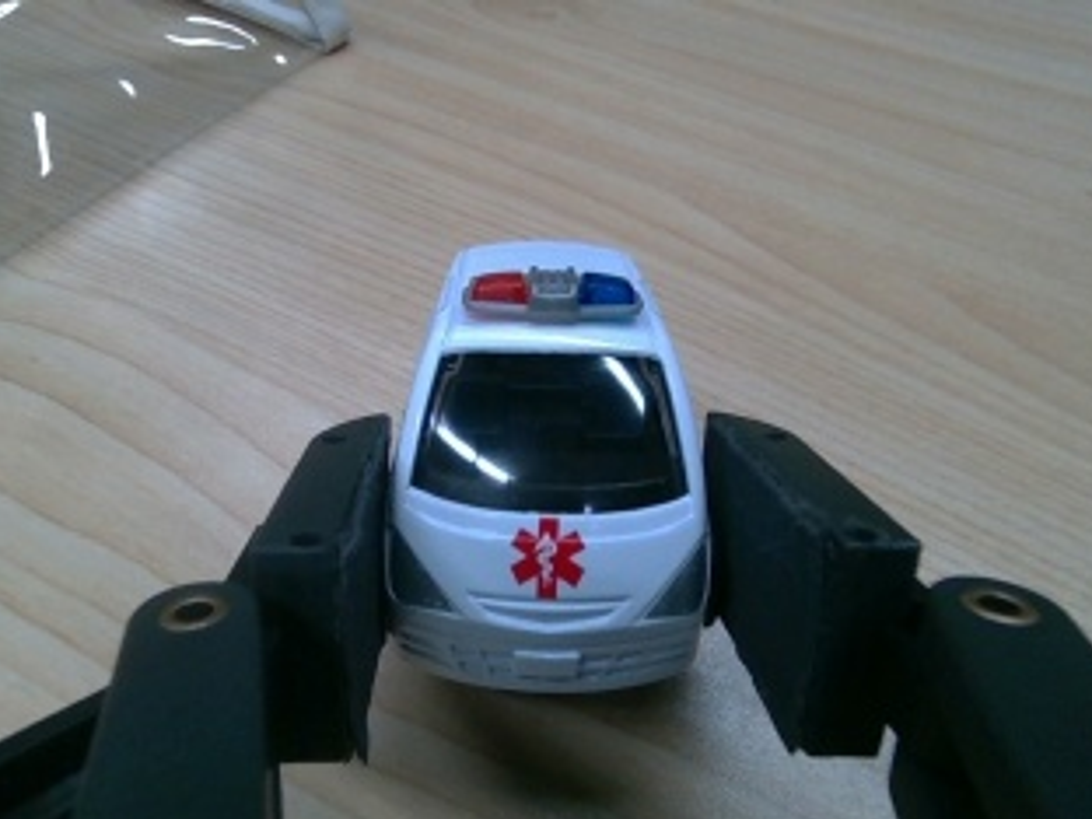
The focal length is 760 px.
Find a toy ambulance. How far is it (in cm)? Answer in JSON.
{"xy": [547, 491], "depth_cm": 8.2}
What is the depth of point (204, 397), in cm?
14.5
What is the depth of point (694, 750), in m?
0.108
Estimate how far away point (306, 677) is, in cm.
7.0
